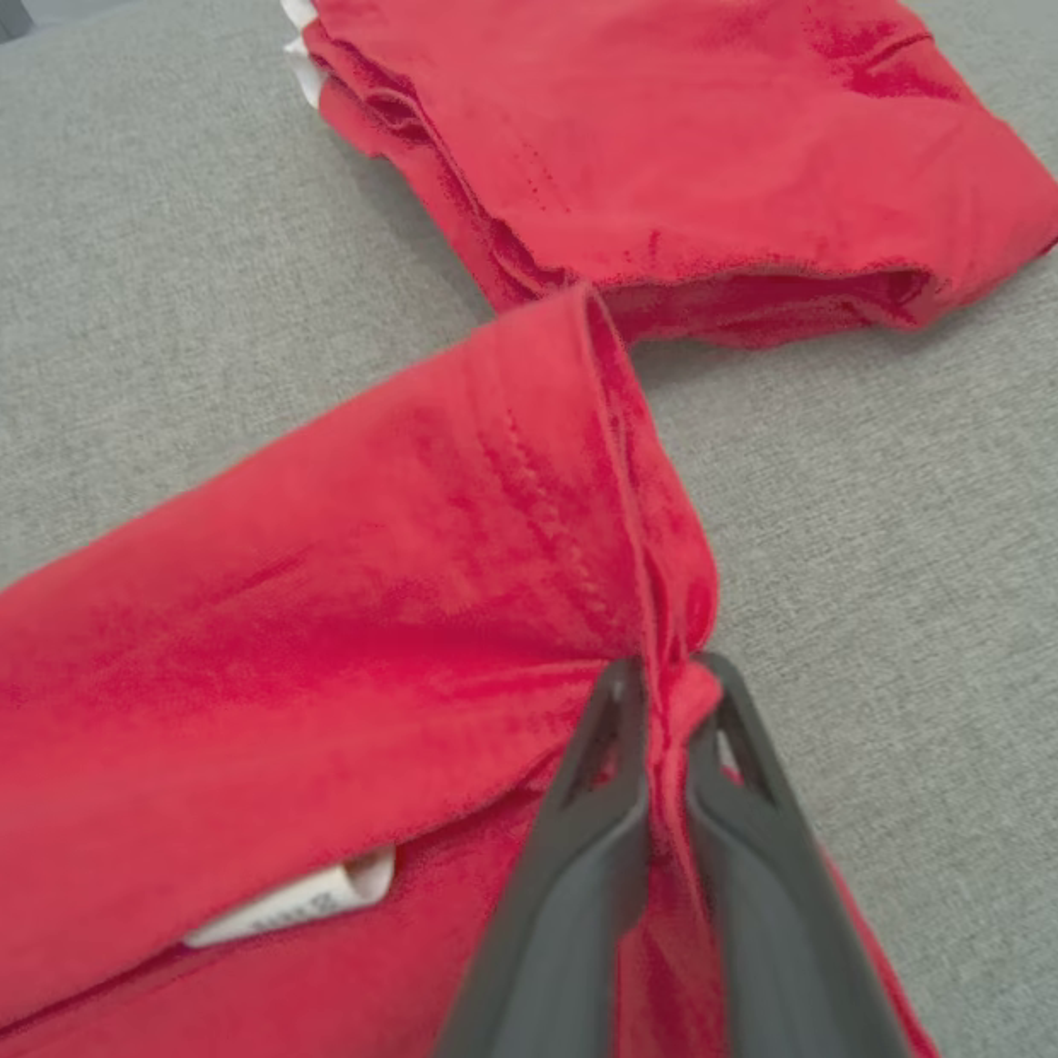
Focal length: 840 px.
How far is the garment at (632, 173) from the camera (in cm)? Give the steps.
True size ≈ 15.9 cm
Edges: (403, 173), (1046, 173)
Size in the image = 1046 - 403 = 643 px
Depth = focal length * true size / size in the image = 840 * 15.9 / 643 = 20.8 cm
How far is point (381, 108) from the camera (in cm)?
20.5
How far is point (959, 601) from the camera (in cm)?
19.0
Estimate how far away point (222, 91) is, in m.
0.275
